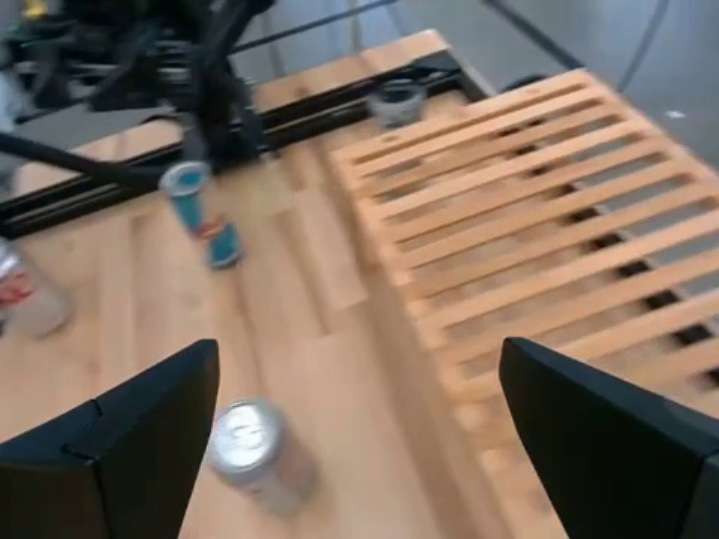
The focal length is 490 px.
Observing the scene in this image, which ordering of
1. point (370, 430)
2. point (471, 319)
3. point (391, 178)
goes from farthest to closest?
point (370, 430), point (391, 178), point (471, 319)

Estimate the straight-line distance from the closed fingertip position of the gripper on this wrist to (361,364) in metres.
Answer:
0.40

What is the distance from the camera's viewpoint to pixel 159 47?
0.44 metres

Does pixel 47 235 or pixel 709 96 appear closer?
pixel 47 235

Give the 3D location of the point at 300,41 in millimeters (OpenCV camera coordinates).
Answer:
(-324, -1228, 2594)

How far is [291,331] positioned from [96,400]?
1.525ft

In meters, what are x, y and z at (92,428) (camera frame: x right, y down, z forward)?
(-0.036, 0.021, 0.062)

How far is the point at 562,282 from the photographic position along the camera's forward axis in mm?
336

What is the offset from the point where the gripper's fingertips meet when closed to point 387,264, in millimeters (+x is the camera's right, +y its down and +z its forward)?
(18, -23, 253)

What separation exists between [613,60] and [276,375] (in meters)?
2.24

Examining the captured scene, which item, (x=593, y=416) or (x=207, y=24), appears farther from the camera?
(x=207, y=24)

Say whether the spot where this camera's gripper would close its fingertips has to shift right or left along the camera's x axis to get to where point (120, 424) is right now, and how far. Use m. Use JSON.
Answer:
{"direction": "left", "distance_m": 0.034}

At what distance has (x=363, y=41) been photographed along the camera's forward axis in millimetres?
2523

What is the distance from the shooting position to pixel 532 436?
9.6 cm

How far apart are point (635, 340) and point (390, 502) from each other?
0.24m

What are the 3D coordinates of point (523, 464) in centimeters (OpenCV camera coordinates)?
(8.8, 10.6, 27.0)

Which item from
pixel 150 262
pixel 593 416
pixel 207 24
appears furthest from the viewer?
pixel 150 262

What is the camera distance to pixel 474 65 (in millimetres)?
2256

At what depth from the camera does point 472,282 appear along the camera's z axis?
34.9 centimetres

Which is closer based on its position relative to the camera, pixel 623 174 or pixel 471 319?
pixel 471 319

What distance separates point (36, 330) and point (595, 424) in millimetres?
640

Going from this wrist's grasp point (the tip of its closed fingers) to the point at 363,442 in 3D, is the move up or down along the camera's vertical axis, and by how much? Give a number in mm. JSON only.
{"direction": "down", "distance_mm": 142}

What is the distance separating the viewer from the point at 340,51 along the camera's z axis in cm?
246.8

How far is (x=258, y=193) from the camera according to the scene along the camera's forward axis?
67.3cm

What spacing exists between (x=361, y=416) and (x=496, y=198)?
0.24 m

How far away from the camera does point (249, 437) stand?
339 millimetres

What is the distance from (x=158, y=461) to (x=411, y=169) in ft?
1.22
